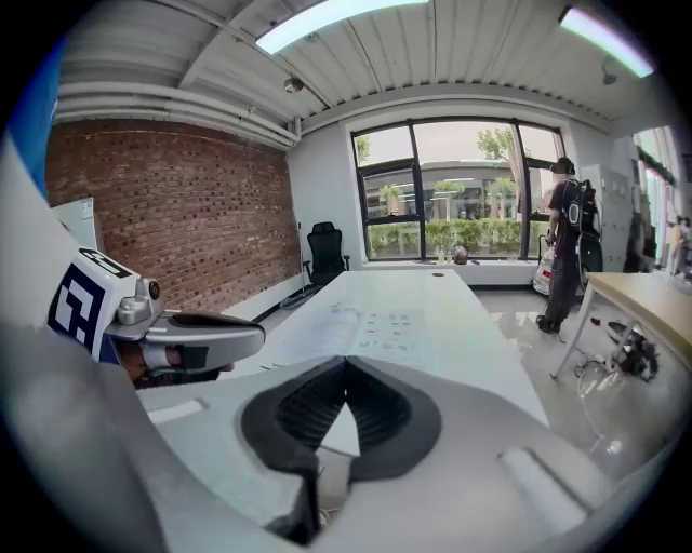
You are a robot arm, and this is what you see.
* **spatial distance the spot at <257, 142> to the book located at <378, 324>:** 2.88 meters
* **spatial distance the spot at <235, 299> to the spot at <438, 261>:** 2.77 meters
* **spatial distance the spot at <300, 223> to the spot at <473, 323>:** 2.86 meters
* **spatial distance the spot at <294, 320> to the spot at <247, 266>:** 1.82 meters
* **distance from camera to the book located at <378, 324>:** 0.41 meters
* **camera-to-spot at <438, 261> distance:** 2.21 meters
* **camera depth of the spot at <247, 266>:** 1.89 meters
